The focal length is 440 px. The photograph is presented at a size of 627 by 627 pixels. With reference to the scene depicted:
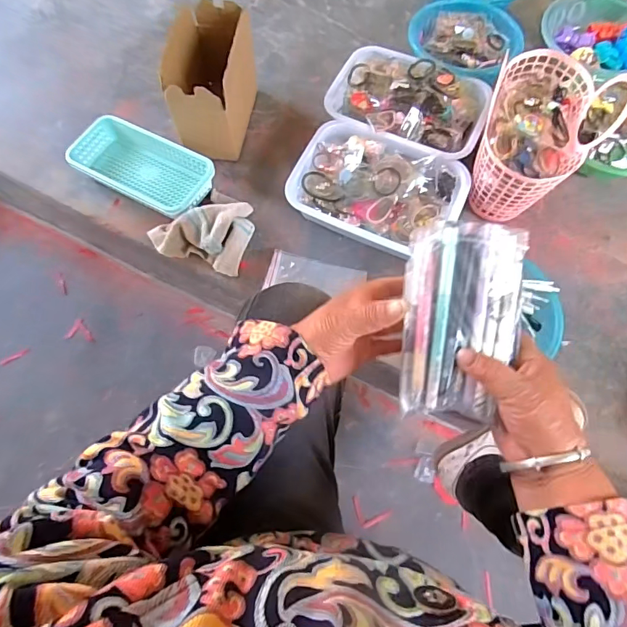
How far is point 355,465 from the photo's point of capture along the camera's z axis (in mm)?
831

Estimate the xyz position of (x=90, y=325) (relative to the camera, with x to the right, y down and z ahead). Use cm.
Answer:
(-47.0, 2.5, 91.2)

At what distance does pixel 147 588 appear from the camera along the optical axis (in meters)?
0.209

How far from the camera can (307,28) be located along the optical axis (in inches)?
39.00

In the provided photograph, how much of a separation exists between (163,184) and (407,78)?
19.39 inches

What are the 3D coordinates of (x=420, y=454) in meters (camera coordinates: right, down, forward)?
(0.206, 0.270, 0.852)

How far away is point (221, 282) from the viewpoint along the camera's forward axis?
78.0 cm

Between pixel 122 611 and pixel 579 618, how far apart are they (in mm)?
292

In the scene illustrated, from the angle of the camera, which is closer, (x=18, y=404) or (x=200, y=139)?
(x=200, y=139)

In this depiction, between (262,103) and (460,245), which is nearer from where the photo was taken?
(460,245)

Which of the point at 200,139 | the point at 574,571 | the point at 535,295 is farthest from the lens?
the point at 200,139

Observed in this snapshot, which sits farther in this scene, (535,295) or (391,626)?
(535,295)

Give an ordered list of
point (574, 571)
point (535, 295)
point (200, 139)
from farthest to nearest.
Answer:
point (200, 139) → point (535, 295) → point (574, 571)

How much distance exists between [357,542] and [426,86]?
775 mm

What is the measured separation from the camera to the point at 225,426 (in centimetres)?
33.6

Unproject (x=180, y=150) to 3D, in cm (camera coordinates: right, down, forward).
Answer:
(-24.3, -29.7, 79.0)

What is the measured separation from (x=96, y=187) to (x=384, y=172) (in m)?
0.541

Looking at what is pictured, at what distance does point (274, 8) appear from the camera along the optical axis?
1.002 metres

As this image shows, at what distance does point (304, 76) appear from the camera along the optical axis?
3.122ft

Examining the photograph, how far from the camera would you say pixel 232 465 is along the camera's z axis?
1.116 feet

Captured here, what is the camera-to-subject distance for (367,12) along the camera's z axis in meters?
1.027

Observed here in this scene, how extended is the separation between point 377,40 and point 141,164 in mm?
604

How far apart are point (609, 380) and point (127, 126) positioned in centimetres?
94.8
